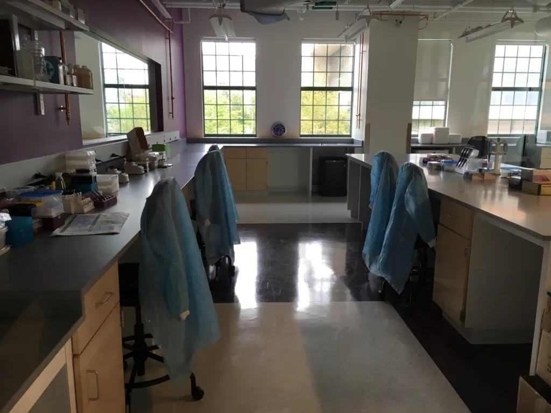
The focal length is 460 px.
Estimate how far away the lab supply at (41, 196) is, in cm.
217.8
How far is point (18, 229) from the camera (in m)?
1.84
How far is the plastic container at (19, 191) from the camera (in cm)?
236.8
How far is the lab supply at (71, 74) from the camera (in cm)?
255.8
